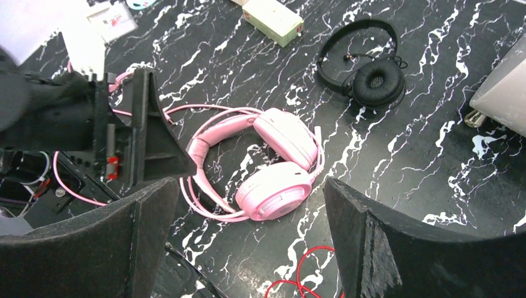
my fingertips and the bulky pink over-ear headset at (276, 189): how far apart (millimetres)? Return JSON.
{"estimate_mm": 194}

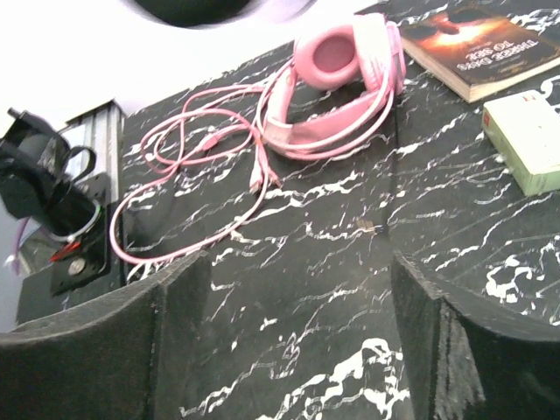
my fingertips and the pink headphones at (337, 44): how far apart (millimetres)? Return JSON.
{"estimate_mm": 429}

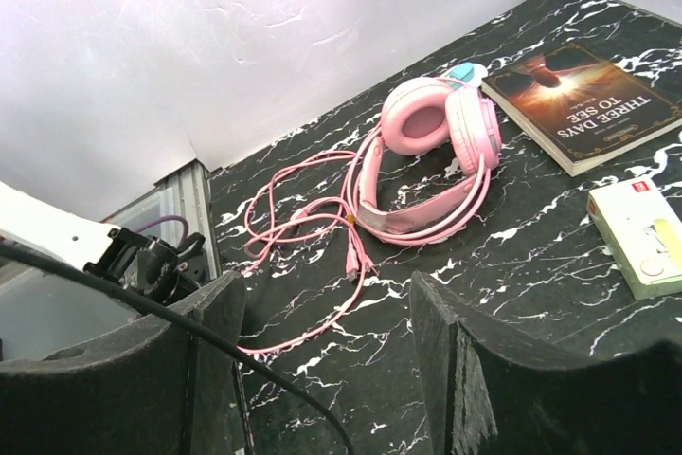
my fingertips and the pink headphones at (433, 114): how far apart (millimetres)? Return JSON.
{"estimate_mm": 427}

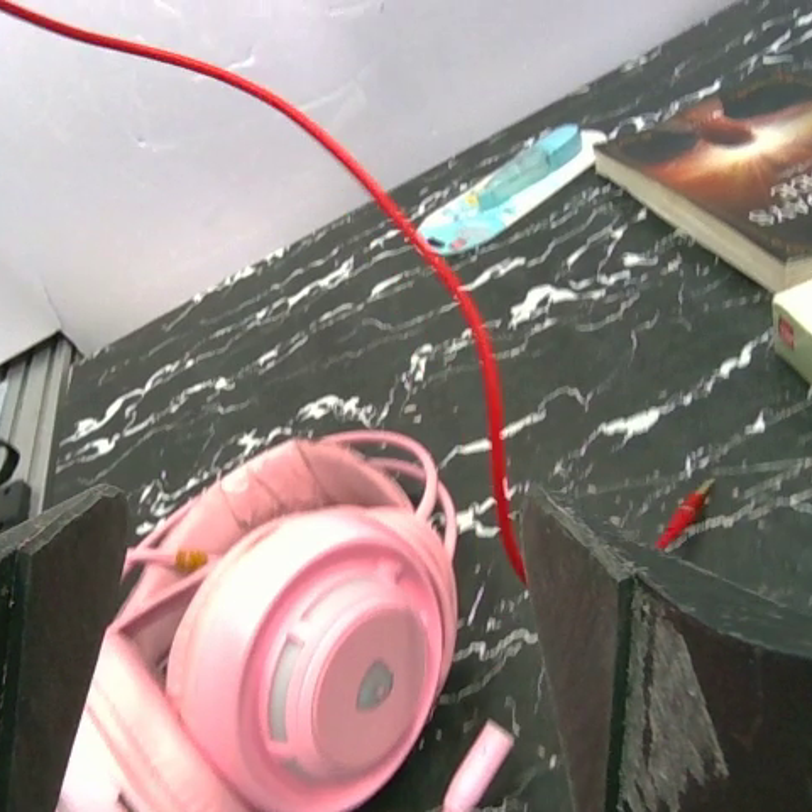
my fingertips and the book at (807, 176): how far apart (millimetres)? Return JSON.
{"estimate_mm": 402}

